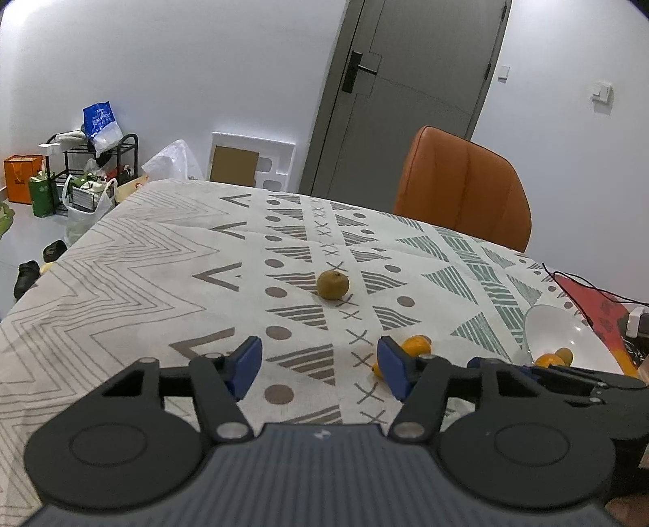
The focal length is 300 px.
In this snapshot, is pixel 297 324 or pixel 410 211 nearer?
pixel 297 324

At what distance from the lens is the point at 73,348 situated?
0.148 metres

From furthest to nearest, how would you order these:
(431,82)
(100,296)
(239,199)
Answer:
(431,82) → (239,199) → (100,296)

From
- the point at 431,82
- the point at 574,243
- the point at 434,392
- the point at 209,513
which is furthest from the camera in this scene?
the point at 431,82

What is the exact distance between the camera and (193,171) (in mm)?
1369

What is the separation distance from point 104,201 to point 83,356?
4.586 feet

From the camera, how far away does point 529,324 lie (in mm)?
252

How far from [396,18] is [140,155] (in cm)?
158.5

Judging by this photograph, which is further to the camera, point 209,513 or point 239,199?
point 239,199

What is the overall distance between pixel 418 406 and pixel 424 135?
2.292ft

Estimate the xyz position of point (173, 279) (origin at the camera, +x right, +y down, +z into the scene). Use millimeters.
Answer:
(-124, 8, 232)

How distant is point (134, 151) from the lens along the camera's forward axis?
136.4 centimetres

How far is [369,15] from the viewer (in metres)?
1.093

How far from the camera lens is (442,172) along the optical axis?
2.174 feet

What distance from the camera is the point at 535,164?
1004mm

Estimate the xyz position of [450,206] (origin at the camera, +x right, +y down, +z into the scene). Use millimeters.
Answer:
(335, -165, 719)

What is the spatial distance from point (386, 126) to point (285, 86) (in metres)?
0.570

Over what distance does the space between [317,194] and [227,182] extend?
0.505 meters

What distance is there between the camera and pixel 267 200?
0.400 m

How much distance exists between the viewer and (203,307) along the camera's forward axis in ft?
0.703

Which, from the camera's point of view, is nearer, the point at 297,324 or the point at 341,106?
the point at 297,324

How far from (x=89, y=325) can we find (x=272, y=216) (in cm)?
24.8

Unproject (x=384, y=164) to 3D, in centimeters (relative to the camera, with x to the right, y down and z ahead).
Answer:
(34.9, -58.5, 157.8)
